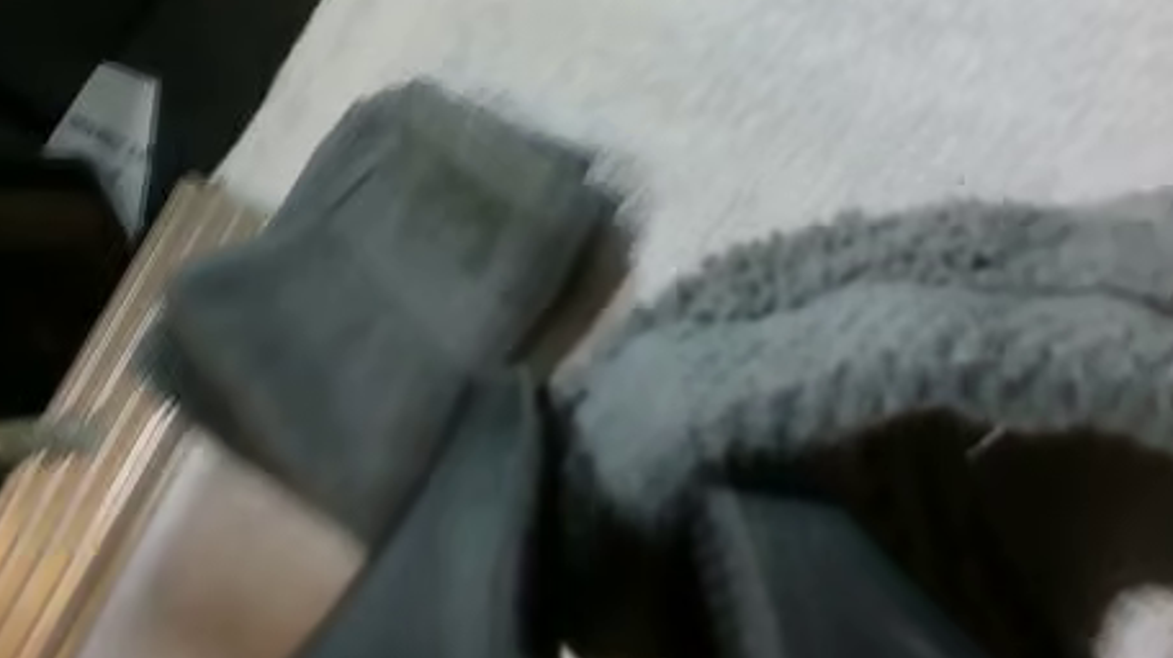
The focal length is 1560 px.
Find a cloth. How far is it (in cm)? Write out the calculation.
Position in the image: (325, 345)
Endpoints: (242, 452), (508, 125)
Size in the image = √((508 - 242)² + (452 - 125)²) = 422 px
Actual size ≈ 14.0 cm
Depth = focal length · actual size / size in the image = 1560 · 14.0 / 422 = 51.8 cm
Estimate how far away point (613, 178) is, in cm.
55.1
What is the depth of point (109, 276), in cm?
92.2
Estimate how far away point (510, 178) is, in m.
0.51
